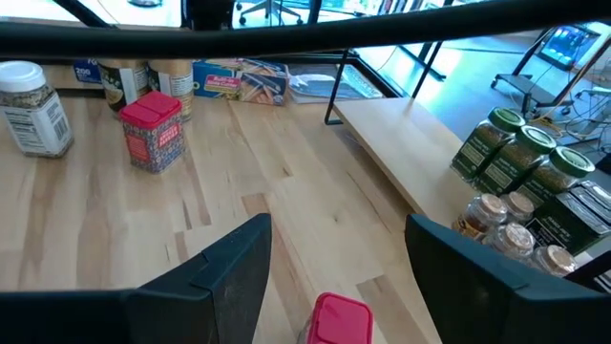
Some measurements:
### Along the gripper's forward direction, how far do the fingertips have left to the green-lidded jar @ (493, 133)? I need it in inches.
12.5

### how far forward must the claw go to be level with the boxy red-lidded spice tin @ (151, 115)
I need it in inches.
10.5

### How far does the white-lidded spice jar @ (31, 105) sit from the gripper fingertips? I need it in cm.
39.9

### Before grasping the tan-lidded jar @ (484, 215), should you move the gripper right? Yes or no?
Yes.

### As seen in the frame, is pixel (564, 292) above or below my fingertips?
Below.

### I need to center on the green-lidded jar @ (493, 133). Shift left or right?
right

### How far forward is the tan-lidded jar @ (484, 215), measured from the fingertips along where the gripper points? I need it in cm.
21.3

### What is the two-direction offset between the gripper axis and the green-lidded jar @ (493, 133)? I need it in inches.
right: 9.4 and down: 1.6

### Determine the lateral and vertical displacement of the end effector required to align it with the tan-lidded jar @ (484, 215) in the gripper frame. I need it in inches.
right: 7.2 and down: 4.3

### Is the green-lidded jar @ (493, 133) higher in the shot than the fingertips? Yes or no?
Yes.

